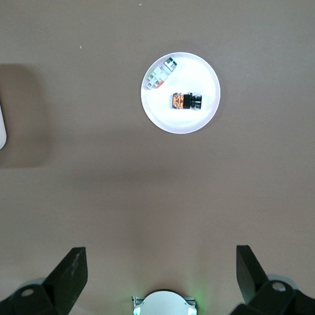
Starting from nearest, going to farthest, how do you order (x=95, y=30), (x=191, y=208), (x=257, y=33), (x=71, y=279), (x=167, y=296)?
(x=71, y=279) → (x=257, y=33) → (x=95, y=30) → (x=191, y=208) → (x=167, y=296)

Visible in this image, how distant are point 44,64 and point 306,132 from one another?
2.144 ft

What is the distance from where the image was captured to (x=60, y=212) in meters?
0.722

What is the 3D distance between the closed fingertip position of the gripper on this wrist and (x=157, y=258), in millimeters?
603

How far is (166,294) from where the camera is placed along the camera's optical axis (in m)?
0.730

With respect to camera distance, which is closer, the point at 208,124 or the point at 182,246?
the point at 208,124

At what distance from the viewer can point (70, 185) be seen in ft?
2.291

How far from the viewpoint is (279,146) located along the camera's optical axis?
60.4cm

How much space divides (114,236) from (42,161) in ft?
0.913

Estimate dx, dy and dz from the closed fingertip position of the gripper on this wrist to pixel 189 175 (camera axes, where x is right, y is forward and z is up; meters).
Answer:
(0.082, 0.487, 0.014)

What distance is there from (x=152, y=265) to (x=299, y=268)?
41.6 cm

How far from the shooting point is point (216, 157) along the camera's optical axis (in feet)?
2.070

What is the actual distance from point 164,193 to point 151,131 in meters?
0.168

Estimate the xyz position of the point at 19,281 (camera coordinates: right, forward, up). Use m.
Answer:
(-0.416, 0.799, -0.376)

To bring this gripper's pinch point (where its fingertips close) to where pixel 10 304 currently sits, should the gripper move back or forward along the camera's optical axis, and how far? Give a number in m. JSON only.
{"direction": "back", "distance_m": 0.060}

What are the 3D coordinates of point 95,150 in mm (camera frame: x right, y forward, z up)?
(-157, 665, 19)

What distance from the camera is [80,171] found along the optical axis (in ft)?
2.245

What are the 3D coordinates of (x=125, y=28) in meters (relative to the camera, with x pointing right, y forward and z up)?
(-0.072, 0.584, 0.295)

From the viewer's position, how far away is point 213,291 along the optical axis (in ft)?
2.389

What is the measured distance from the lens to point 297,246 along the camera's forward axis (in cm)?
66.2

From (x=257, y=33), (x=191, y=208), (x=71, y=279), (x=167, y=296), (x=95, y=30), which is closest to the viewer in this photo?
(x=71, y=279)

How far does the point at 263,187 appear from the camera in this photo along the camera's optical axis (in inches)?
24.94

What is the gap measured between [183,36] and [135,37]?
0.110 metres

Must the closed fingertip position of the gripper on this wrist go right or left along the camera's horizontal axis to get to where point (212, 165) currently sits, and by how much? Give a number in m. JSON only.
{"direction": "right", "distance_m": 0.139}

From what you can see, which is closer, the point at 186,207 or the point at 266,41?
the point at 266,41

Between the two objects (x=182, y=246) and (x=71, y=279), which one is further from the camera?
(x=182, y=246)

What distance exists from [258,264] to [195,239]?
603 mm
